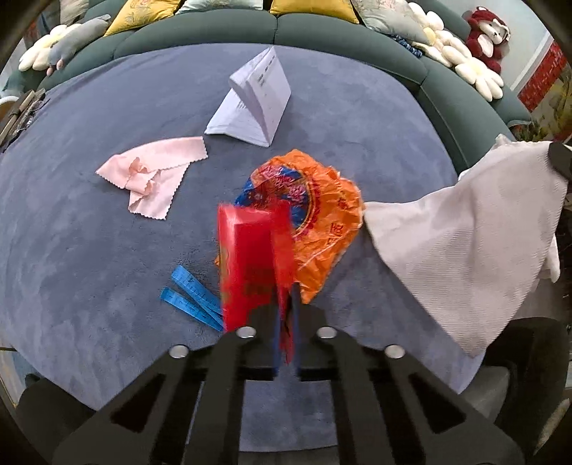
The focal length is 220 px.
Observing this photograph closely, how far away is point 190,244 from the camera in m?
0.159

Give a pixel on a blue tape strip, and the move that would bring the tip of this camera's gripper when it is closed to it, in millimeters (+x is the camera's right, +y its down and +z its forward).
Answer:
[199,291], offset (-60, 6, 9)

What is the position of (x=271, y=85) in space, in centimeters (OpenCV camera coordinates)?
(-1.6, -15.4, 19.5)

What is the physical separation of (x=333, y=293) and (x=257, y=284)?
6.9cm

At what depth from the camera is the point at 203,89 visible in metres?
0.238

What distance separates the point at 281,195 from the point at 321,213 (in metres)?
0.033

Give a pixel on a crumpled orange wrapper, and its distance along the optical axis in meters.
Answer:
(321, 204), 0.157 meters

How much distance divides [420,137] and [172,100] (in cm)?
36.0

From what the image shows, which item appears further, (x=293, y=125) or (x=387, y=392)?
(x=293, y=125)

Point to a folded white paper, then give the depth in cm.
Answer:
(257, 100), 16.5 cm

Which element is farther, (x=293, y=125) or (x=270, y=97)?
(x=293, y=125)

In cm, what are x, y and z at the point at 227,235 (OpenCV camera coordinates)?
(-3.2, 0.2, 11.6)

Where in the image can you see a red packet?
(250,258)

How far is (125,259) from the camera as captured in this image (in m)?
0.144

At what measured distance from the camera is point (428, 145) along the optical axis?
266mm

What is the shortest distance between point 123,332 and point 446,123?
39.59 inches

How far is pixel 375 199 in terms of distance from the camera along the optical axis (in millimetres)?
203

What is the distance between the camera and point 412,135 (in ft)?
0.874

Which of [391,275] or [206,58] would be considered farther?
[206,58]

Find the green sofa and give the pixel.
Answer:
[271,28]

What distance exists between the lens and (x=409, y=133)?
0.266m

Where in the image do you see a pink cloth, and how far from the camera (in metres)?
[154,175], 0.170 metres

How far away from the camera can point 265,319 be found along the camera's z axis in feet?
0.287
